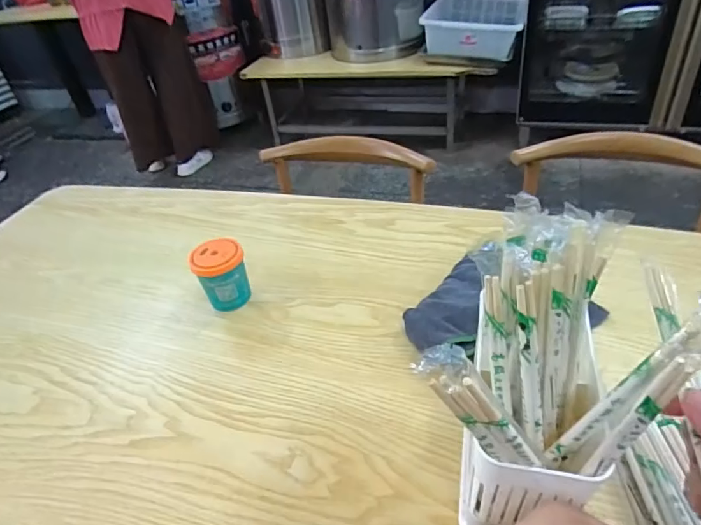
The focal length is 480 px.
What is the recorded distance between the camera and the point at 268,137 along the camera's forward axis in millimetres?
2529

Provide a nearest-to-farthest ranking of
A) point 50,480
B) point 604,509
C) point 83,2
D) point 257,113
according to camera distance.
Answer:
point 604,509 < point 50,480 < point 83,2 < point 257,113

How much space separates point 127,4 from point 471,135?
145.5 cm

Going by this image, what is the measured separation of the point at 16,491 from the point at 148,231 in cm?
39.4

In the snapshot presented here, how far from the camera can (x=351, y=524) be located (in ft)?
1.213

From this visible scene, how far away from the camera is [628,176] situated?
1.841 m

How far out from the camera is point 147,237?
0.713 meters

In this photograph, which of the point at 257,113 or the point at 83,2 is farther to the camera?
the point at 257,113

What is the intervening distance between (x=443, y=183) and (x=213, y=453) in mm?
1708

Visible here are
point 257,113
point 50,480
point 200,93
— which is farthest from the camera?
point 257,113

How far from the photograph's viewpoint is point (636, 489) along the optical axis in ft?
1.203

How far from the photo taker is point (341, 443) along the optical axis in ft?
1.379

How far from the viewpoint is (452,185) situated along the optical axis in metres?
1.973

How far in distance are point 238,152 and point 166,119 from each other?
44.1 cm

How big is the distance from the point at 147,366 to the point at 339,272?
0.786 ft

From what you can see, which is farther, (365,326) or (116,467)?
(365,326)

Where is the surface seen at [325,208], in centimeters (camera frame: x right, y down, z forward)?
(-3.7, -8.0, 70.5)

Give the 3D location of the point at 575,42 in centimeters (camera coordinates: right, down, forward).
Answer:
(95.9, -94.0, 205.8)

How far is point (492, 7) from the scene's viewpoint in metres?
2.085

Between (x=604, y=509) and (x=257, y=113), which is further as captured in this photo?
(x=257, y=113)

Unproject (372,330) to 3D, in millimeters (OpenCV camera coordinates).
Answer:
(24, 73, 520)

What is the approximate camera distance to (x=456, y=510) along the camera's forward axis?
1.210ft

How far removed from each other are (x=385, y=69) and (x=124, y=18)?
3.394 ft
